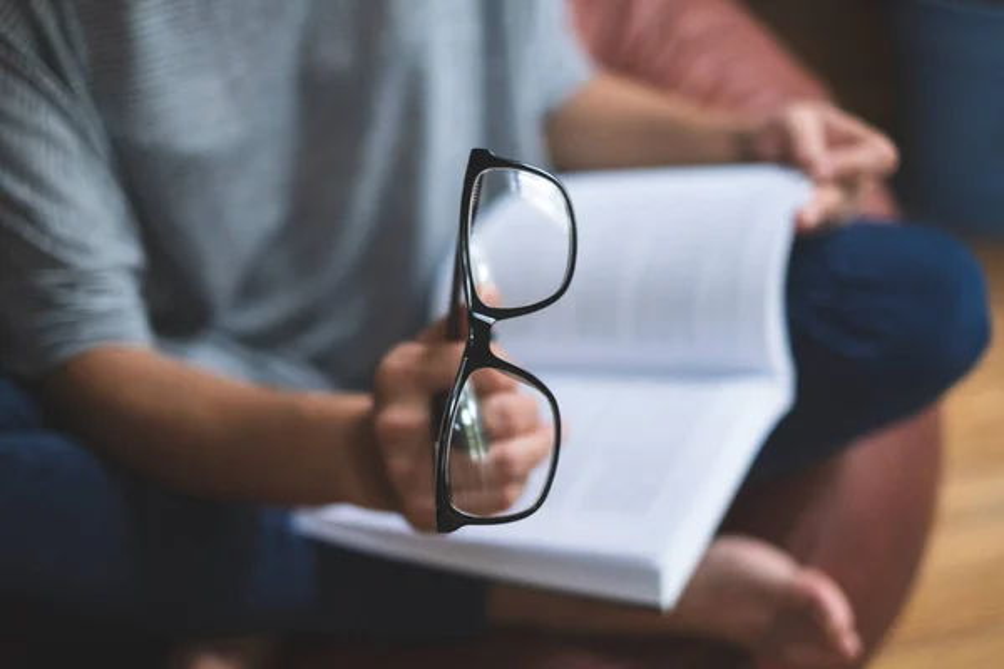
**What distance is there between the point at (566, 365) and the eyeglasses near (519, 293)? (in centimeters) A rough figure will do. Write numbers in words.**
Twenty-five centimetres.

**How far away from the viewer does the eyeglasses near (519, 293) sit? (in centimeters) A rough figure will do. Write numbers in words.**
Seventy-five centimetres.

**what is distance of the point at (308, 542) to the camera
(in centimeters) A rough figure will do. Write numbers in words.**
Ninety-six centimetres.

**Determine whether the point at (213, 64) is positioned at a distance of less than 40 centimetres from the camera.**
No.

